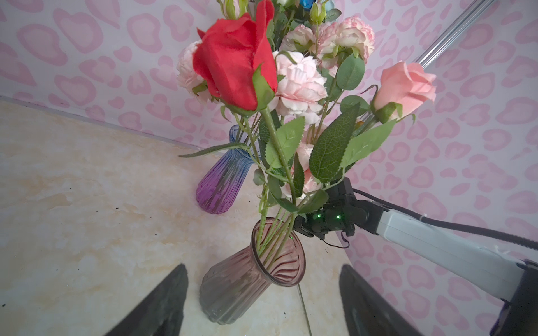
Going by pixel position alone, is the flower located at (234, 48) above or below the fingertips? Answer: Above.
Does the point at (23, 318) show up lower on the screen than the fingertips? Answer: Yes.
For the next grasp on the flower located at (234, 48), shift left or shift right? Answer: Left.
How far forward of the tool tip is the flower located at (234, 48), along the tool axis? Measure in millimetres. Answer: About 60 millimetres.
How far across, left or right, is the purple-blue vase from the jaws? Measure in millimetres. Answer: Left 100 millimetres.
